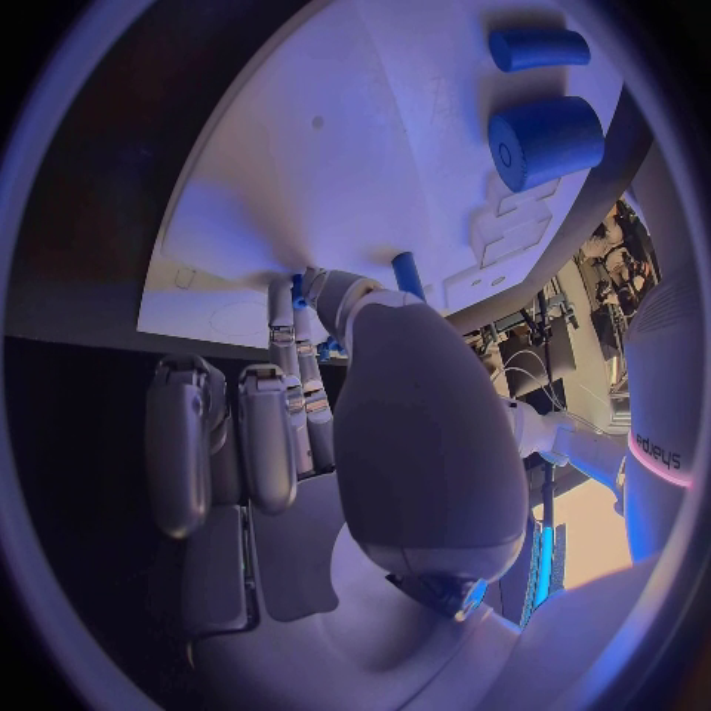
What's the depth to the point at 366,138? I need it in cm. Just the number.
6.5

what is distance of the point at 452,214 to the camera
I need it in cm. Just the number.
11.5

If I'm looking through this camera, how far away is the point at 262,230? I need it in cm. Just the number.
9.2

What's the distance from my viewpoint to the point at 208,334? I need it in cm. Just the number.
16.2

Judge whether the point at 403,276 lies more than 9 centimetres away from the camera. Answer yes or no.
yes

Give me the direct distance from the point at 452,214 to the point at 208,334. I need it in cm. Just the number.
22.0

